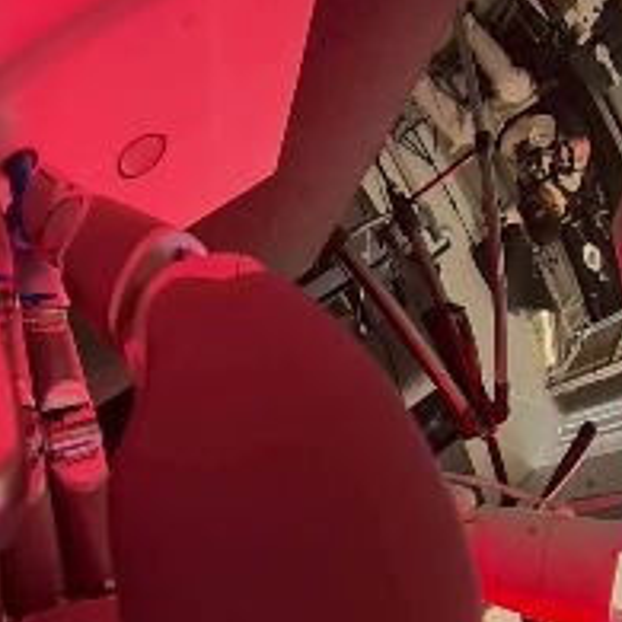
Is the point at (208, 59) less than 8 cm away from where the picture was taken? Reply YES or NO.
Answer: NO.
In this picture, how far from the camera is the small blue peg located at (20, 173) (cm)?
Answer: Around 11 cm.
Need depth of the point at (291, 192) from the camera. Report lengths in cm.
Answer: Maybe 34 cm.
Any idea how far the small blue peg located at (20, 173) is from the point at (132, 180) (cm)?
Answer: Estimated: 6 cm.
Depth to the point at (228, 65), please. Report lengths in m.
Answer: 0.16 m.
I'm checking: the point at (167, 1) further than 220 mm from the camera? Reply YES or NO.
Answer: NO.
